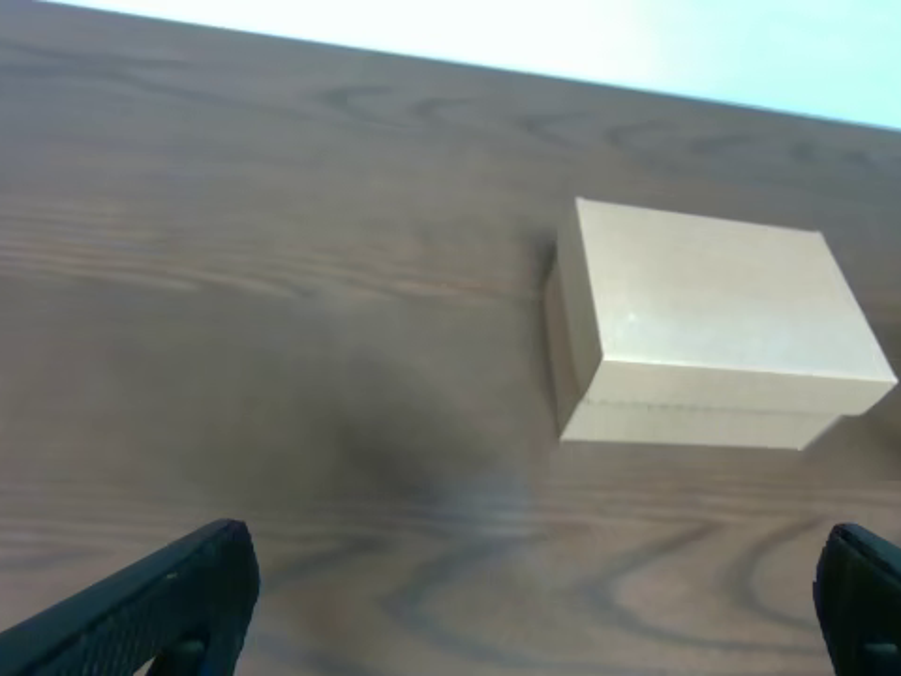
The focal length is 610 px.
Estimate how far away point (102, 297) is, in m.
0.40
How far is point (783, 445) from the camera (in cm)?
44.9
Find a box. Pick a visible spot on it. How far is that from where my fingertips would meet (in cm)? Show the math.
Where the fingertips would meet: at (525, 554), depth ≈ 9.5 cm
Box: at (712, 346), depth ≈ 35.7 cm
Ahead = object depth − fingertip depth = 35.7 − 9.5 = 26.2 cm
Right of the fingertips ≈ 10.7 cm
Down from the fingertips ≈ -2.9 cm
Distance = √(ahead² + right² + down²) = √(26.2² + 10.7² + (-2.9)²) = 28.4 cm
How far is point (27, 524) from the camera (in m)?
0.31
